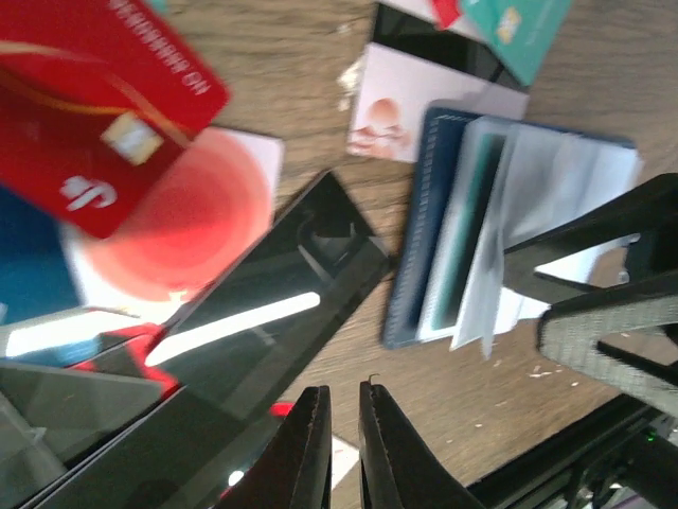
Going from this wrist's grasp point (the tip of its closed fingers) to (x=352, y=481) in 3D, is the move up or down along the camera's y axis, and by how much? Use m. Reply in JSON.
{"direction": "down", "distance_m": 0.081}

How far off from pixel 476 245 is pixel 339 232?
0.199ft

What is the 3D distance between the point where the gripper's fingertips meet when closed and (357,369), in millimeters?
92

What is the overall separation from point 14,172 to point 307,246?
8.4cm

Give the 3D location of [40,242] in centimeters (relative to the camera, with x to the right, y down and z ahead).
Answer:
(-7.6, -0.4, 10.3)

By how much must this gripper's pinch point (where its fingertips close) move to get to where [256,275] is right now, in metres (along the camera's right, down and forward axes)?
(-0.030, -0.029, 0.045)

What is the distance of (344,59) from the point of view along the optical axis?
0.430 ft

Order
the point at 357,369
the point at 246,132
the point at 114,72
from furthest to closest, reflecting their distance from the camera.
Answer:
the point at 357,369 → the point at 246,132 → the point at 114,72

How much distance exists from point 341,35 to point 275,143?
0.039 metres

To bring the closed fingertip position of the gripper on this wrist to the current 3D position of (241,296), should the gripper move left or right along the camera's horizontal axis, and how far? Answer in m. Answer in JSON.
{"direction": "left", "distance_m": 0.035}

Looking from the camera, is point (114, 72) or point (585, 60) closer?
point (114, 72)

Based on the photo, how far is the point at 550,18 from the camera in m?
0.168

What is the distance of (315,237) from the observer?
0.147 meters

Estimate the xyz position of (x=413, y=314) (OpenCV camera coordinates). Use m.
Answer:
(0.031, 0.025, 0.184)

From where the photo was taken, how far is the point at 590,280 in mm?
269

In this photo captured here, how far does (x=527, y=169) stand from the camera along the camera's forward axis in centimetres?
17.0

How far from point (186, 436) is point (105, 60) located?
4.68 inches

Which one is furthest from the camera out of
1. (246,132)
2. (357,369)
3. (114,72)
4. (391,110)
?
(357,369)

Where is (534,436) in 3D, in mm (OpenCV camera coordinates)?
(146, 136, 314)

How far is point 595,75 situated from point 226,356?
211 millimetres

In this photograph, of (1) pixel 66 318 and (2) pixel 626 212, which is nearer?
(1) pixel 66 318

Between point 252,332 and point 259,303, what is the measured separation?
0.011m

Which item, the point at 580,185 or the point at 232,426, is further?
the point at 580,185

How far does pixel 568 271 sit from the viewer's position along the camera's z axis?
0.751ft

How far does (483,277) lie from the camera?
0.571 feet

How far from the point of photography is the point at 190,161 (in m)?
0.116

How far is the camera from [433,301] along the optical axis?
0.575 ft
